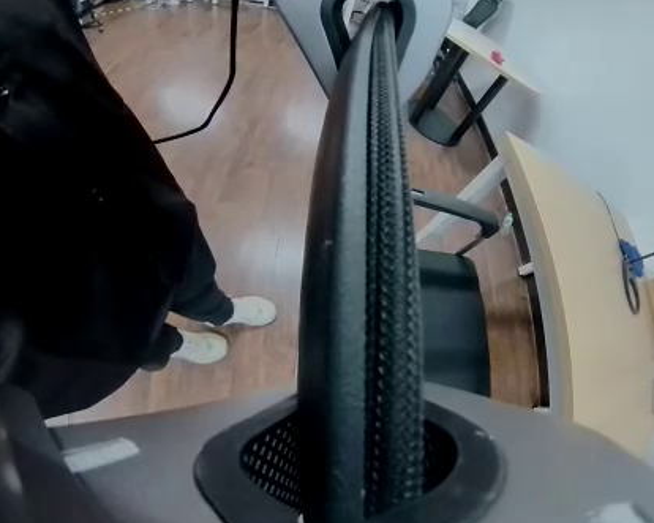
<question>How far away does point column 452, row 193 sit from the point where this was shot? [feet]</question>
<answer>4.8</answer>
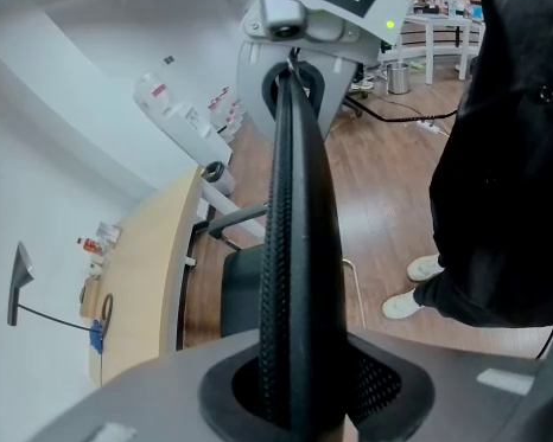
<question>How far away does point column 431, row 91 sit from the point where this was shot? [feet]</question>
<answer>4.1</answer>
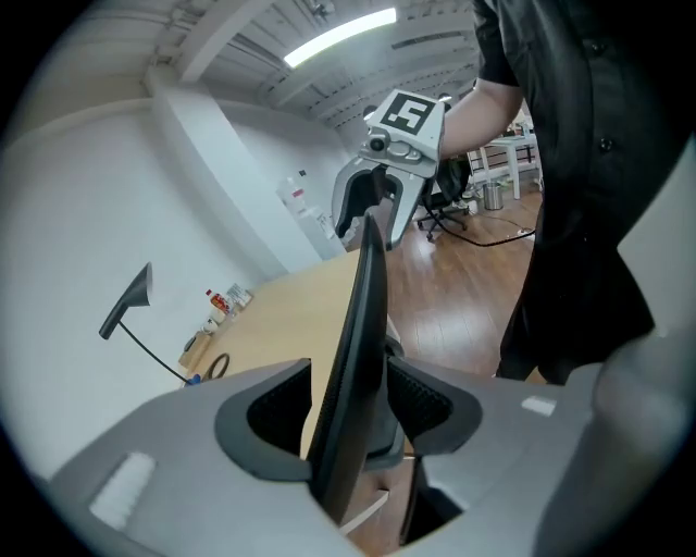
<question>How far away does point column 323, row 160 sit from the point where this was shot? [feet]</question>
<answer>11.2</answer>
